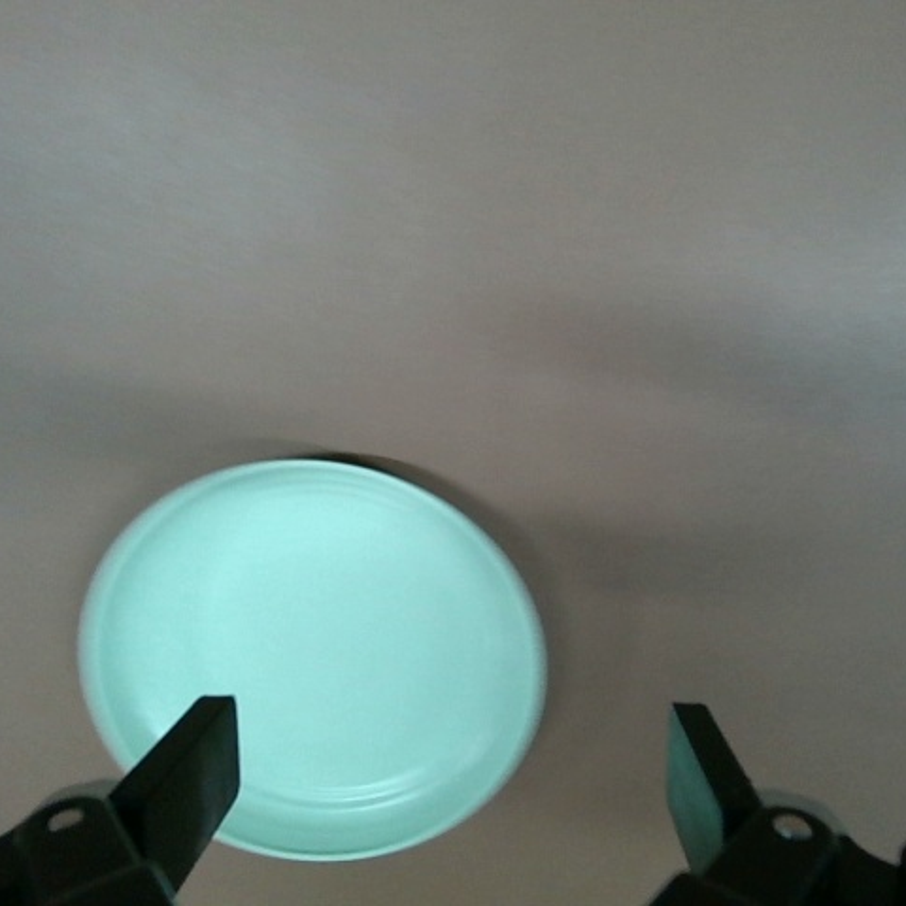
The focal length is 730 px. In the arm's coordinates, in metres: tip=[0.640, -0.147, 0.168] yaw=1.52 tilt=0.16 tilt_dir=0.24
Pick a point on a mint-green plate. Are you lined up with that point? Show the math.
Mint-green plate: at (319, 593)
Going straight down, the gripper lands at: (458, 526)
Error right in the image ~ -0.065 m
Error up in the image ~ -0.038 m
Image right, in the arm's axes = (cos(yaw), sin(yaw)) = (cos(1.52), sin(1.52)) = (0.051, 0.999)
Image up, in the arm's axes = (-sin(yaw), cos(yaw)) = (-0.999, 0.051)
Move = error right * image right + error up * image up = -0.065 * (0.051, 0.999) + (-0.038) * (-0.999, 0.051) = (0.035, -0.067) m
Goal = tip + move = (0.640, -0.147) + (0.035, -0.067) = (0.675, -0.214) m
Distance to move = sqrt(0.035**2 + (-0.067)**2) = 0.076 m
Lined up (within 0.02 m)? 0.076 >= 0.02, so no
